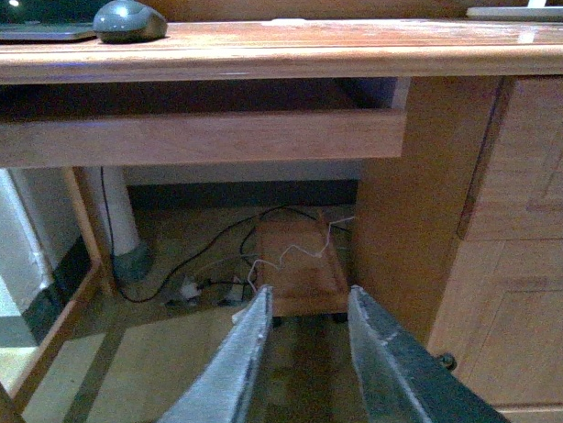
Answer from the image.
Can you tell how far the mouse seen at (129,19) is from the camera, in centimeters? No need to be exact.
approximately 38 centimeters
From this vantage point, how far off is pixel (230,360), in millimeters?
approximately 70 millimeters
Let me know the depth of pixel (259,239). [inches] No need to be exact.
approximately 47 inches
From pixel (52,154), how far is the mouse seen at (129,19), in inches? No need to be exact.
approximately 6 inches
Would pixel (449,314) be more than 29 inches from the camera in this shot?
no
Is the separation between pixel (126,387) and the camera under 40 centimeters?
no
